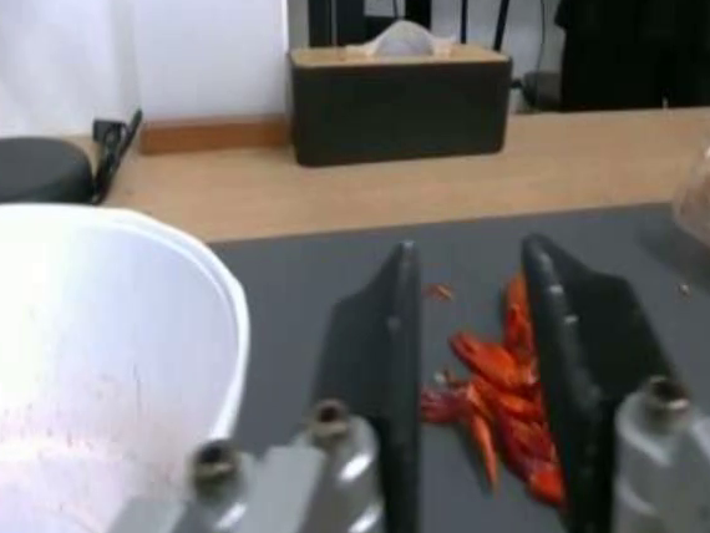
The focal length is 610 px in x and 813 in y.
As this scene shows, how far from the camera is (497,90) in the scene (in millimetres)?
621

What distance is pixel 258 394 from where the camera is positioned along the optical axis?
1.150 ft

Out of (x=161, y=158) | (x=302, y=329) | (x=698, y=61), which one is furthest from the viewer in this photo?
(x=698, y=61)

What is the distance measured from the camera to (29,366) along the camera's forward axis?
303mm

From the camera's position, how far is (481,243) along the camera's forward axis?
486 mm

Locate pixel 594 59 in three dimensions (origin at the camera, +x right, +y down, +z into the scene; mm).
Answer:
(505, -327, 1212)

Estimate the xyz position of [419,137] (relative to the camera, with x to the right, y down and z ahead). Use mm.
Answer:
(69, -101, 625)

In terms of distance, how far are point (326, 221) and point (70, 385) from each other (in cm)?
25.8

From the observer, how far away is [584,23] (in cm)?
120.2

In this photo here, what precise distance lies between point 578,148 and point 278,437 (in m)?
0.479

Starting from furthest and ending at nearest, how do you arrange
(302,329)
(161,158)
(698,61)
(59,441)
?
(698,61)
(161,158)
(302,329)
(59,441)

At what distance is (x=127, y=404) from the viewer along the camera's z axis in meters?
0.287

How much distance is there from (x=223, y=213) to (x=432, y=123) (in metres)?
0.226

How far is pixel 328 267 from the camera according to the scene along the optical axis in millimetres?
461

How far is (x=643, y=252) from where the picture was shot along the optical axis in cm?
47.0

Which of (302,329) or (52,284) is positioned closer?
(52,284)

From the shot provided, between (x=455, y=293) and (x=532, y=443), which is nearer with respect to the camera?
(x=532, y=443)

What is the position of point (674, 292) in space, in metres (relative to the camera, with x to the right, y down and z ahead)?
(0.236, 0.015, 0.423)

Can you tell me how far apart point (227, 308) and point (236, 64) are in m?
0.436

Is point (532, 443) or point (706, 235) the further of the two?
point (706, 235)

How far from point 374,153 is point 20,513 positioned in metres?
0.417

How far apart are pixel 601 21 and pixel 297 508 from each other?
1.283 m

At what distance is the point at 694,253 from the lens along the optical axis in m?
0.466
